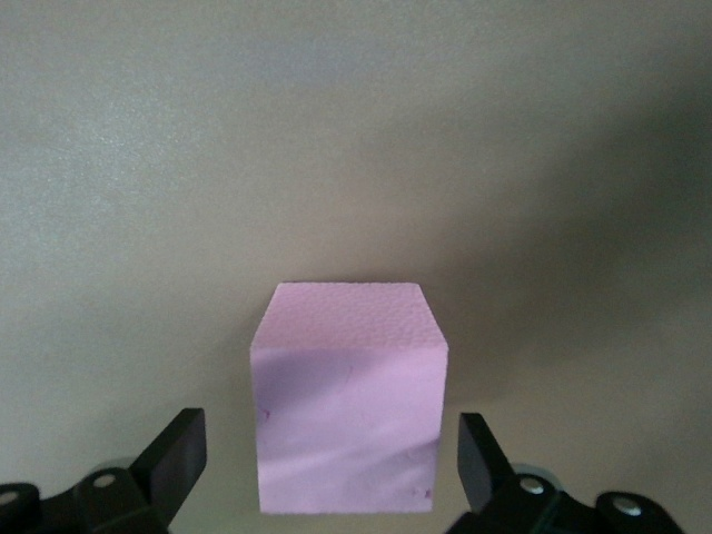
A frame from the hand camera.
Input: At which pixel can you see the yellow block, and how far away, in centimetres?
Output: not in frame
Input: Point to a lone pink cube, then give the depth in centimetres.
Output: (348, 401), 13cm
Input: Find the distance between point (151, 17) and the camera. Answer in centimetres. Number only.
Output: 15
